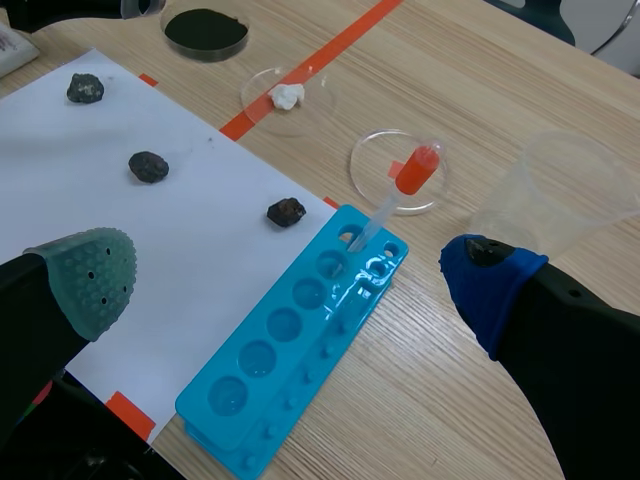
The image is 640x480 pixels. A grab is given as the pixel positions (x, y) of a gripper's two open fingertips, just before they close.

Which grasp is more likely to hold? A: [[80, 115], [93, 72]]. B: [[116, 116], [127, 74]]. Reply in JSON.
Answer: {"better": "A", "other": "misses"}

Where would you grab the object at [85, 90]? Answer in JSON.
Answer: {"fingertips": [[72, 120], [106, 70]]}

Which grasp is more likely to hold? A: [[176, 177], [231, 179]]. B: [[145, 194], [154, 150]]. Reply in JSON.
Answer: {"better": "B", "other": "misses"}

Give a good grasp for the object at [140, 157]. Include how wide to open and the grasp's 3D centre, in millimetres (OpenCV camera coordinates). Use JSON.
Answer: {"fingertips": [[117, 169], [182, 170]], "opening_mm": 51, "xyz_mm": [-143, -55, 316]}

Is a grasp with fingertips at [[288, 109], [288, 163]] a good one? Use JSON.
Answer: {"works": false, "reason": "finger_hits_object"}

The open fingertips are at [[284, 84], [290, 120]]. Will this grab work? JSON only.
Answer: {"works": true}

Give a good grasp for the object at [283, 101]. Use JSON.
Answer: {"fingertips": [[287, 78], [287, 126]]}

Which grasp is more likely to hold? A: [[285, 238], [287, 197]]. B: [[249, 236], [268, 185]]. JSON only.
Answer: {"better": "A", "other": "slips"}

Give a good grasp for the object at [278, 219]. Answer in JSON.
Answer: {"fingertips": [[277, 243], [294, 191]]}

